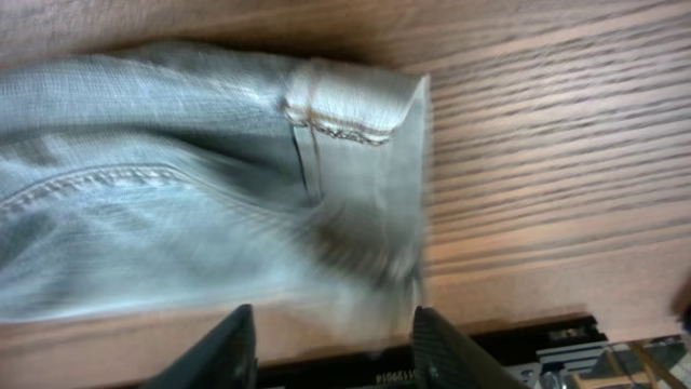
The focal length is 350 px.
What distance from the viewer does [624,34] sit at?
12.4cm

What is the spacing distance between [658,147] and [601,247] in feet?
0.241

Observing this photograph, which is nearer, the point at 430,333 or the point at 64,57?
the point at 430,333

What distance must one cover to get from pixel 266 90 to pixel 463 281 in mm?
173

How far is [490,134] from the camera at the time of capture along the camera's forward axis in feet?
0.491

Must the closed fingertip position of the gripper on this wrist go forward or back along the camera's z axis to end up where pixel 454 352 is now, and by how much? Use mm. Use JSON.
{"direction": "back", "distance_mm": 28}

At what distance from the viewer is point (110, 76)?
123 millimetres

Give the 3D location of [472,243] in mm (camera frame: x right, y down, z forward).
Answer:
(74, 29, 199)

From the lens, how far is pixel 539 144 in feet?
0.507

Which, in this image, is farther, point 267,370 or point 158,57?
point 267,370

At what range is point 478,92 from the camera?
0.449ft

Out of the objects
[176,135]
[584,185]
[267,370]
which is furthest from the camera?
[267,370]

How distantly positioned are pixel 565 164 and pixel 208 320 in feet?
0.767

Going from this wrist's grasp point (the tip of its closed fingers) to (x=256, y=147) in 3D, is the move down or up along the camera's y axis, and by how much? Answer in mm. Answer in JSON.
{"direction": "up", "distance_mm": 53}

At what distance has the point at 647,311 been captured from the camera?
0.264 metres

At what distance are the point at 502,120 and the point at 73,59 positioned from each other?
0.163 m

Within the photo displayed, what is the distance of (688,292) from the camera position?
0.247m

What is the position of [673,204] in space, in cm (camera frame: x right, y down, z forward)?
(17.7, 0.6, 18.5)

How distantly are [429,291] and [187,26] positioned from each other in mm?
198

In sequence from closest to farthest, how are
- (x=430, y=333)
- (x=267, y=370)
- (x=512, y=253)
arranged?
(x=430, y=333) < (x=512, y=253) < (x=267, y=370)

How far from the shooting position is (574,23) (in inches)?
4.76

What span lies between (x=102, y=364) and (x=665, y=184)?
1.302ft

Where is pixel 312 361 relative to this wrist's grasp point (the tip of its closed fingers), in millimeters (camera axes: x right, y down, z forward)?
(-24, 104, 195)

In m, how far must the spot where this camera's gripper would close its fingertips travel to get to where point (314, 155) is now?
0.072

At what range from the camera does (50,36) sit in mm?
116

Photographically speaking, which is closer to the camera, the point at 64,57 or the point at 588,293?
the point at 64,57

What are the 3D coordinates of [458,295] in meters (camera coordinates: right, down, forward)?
(0.078, 0.068, 0.234)
